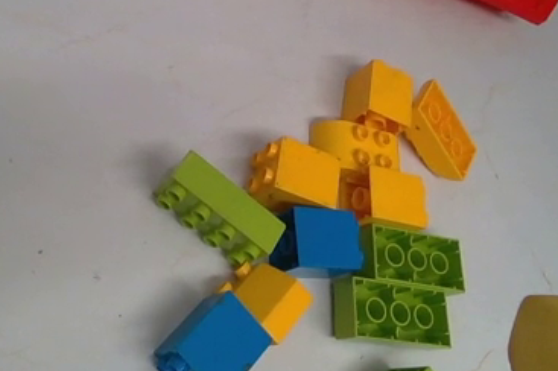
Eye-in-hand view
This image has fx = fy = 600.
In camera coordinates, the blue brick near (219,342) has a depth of 0.27 m.
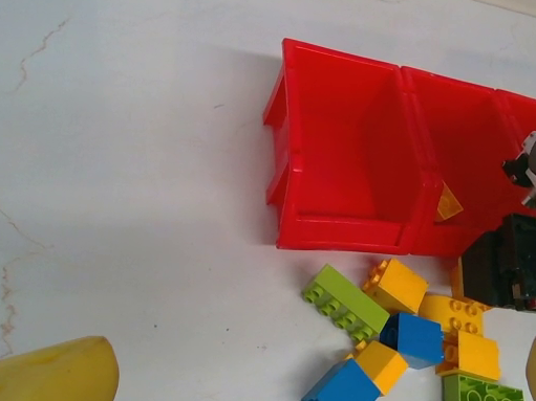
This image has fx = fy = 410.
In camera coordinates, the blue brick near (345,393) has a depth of 0.28 m.
